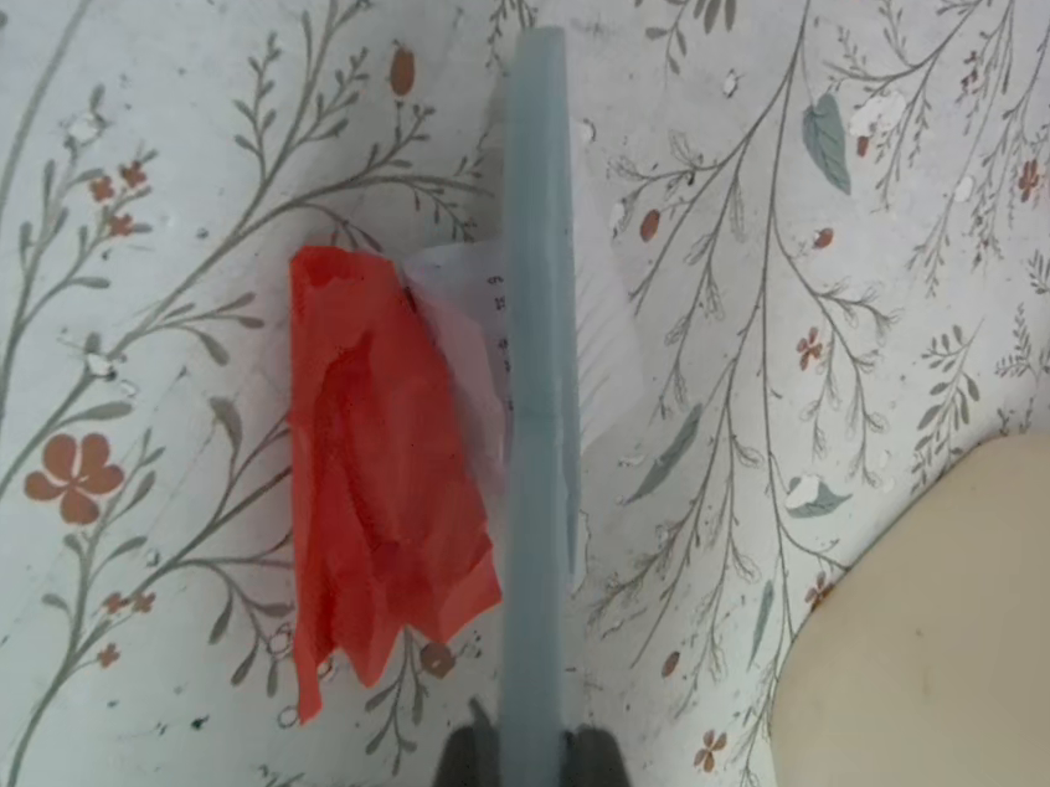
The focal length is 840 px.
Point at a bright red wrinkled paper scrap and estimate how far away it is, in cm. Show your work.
Location: (390, 514)
Edge pixels: (392, 264), (396, 643)
Span in pixels = sqrt((396 - 392)^2 + (643 - 264)^2) = 379 px
True span ≈ 8.2 cm
Distance = focal length * true span / span in pixels = 840 * 8.2 / 379 = 18.2 cm
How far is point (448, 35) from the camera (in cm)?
18.1
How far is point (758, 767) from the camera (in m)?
0.293
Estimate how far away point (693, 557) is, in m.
0.255
